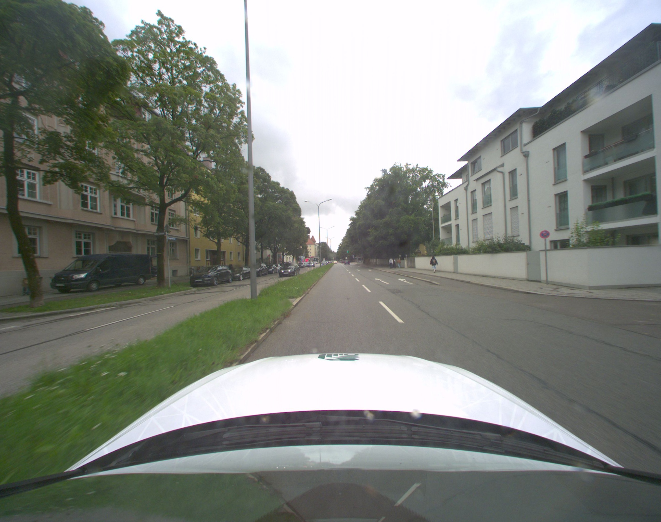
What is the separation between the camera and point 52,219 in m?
16.7

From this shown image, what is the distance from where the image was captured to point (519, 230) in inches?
747

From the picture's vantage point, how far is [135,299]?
12024mm

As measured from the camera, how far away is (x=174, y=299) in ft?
40.0

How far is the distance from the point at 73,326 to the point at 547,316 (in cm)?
1279

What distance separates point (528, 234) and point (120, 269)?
29.5 meters

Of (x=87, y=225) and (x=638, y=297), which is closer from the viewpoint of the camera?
(x=638, y=297)

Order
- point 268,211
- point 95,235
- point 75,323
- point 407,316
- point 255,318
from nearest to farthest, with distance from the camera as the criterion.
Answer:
1. point 255,318
2. point 407,316
3. point 75,323
4. point 95,235
5. point 268,211

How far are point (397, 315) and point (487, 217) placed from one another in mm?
19976

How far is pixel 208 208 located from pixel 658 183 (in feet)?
83.7

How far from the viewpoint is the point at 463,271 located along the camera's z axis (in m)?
20.8

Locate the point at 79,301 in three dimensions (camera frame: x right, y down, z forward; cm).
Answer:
(-1253, 203, 1213)

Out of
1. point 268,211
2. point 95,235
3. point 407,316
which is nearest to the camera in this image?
point 407,316

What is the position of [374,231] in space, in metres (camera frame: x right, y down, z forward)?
(6.81, -4.84, 42.80)

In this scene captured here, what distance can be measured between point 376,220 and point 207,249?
27070 mm

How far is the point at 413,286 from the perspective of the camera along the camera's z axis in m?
14.3

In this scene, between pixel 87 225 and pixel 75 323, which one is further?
pixel 87 225

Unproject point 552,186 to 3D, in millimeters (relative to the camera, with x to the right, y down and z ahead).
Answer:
(13947, -4603, 15857)

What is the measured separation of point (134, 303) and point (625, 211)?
25.7 m

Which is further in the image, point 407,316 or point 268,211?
point 268,211

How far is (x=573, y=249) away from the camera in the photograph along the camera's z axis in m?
11.1

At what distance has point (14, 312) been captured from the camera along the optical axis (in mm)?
9772

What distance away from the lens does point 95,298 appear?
13518mm
